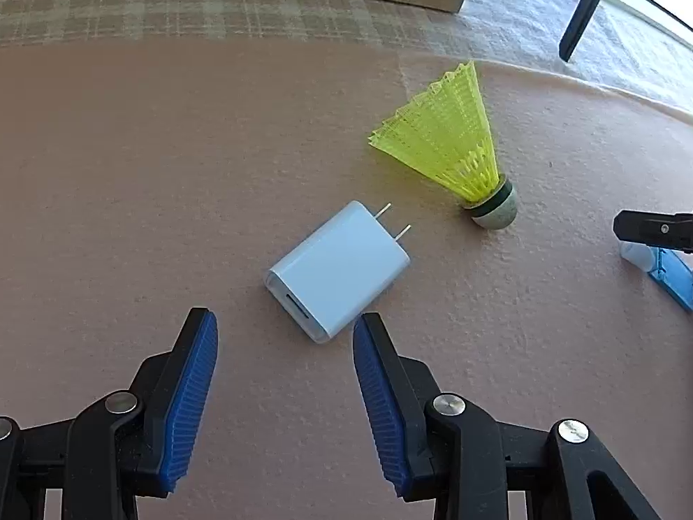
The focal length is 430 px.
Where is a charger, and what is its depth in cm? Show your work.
Position in the image: (327, 281)
Endpoints: (289, 314), (386, 230)
Apparent size = sqrt((386 - 289)**2 + (314 - 230)**2) = 128 px
Physical size ~ 5.0 cm
Distance from the camera = focal length * physical size / apparent size = 430 * 5.0 / 128 = 16.8 cm
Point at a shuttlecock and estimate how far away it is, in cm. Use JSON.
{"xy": [440, 133], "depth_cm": 17.4}
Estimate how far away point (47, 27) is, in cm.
21.0
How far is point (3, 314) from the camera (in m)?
0.145
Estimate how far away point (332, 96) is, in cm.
22.1
